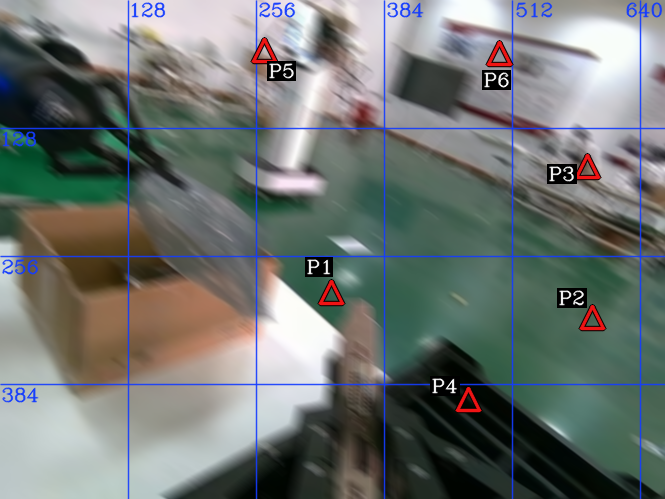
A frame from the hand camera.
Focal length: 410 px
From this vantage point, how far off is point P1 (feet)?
About 8.2 feet from the camera.
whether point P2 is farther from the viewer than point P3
Nope
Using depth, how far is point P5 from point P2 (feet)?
~18.2 feet
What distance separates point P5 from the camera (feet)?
20.0 feet, roughly.
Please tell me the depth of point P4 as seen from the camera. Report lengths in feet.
Estimated at 1.9 feet.
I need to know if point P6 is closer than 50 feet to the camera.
Yep
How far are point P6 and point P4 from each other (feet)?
That's roughly 23.3 feet.
